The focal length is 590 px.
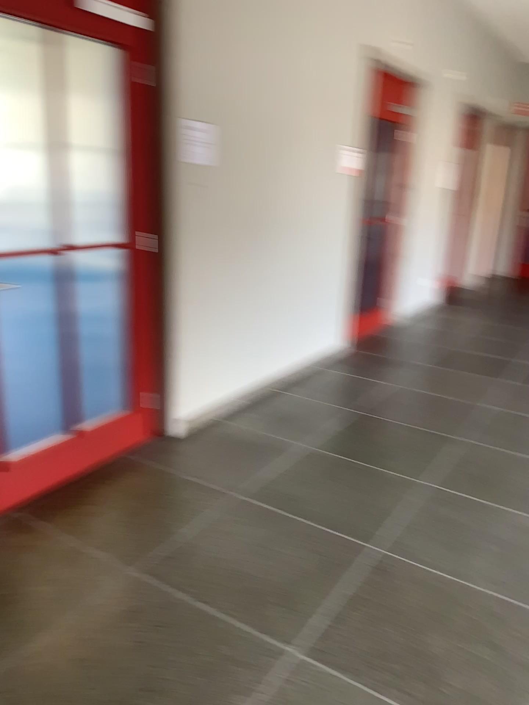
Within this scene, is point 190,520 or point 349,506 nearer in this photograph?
point 190,520

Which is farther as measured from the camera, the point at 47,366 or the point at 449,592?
the point at 47,366

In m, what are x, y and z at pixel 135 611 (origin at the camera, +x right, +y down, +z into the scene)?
(-0.44, 0.89, 2.00)

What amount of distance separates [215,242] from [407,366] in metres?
2.21

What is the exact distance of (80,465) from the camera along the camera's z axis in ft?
9.41

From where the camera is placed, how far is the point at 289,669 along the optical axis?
5.88ft

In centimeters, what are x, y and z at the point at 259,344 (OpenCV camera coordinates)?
(-5, -4, 413)

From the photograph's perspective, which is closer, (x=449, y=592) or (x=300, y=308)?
(x=449, y=592)

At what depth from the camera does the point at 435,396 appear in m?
4.21

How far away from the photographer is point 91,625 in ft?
6.35

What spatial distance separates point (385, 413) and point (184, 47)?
8.07 ft

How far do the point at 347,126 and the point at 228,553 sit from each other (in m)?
3.73

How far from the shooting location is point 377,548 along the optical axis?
7.93 feet

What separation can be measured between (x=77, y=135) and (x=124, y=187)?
37cm

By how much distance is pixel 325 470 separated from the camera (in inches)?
120

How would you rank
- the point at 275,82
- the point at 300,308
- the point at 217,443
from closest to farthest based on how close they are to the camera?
the point at 217,443, the point at 275,82, the point at 300,308

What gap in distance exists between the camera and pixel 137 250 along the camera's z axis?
9.80 ft

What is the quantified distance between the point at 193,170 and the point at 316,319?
207 cm

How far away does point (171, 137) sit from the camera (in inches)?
117

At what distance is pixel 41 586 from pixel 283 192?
2.92 m

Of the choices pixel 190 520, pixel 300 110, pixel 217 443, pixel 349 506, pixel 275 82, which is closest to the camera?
pixel 190 520

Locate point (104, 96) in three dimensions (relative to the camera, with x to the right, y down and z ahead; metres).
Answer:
(-0.73, -1.15, 2.65)

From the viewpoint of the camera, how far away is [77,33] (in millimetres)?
2480
